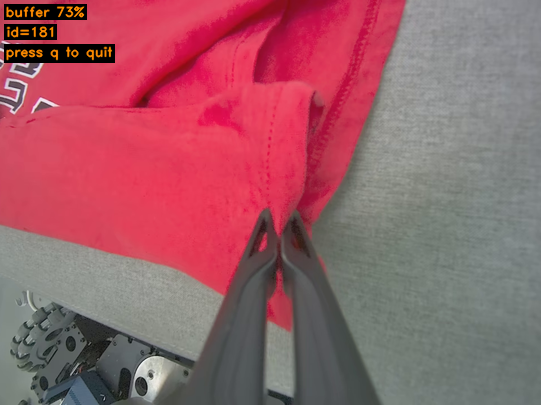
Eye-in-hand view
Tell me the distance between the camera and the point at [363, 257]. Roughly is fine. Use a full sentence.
The range from the camera to the point at [363, 257] is 13 centimetres.
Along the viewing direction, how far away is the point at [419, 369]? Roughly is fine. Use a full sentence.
The estimated depth of the point at [419, 369] from the camera is 12 centimetres.
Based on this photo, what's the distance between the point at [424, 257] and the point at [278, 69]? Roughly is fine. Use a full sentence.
The segment joining the point at [424, 257] and the point at [278, 69] has a length of 11 centimetres.
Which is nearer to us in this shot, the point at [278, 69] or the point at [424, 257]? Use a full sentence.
Of the two, the point at [278, 69] and the point at [424, 257], the one nearest the camera is the point at [424, 257].
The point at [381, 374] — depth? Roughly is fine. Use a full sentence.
Measured from the camera, the point at [381, 374] is 13 centimetres away.
